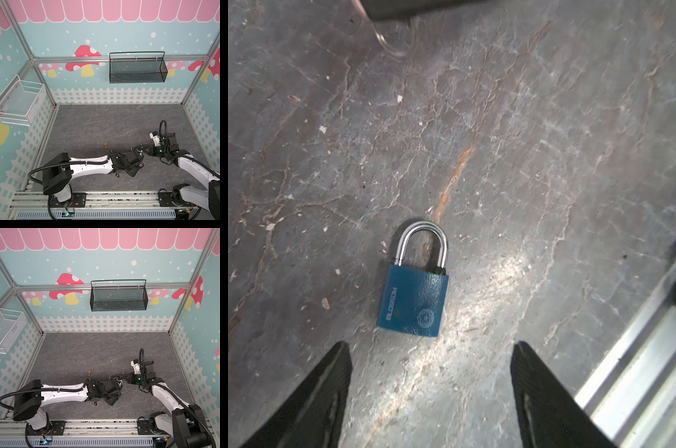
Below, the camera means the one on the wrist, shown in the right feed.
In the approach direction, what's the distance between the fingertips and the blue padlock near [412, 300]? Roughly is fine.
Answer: Approximately 5 cm.
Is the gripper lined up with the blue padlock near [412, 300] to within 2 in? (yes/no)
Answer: yes
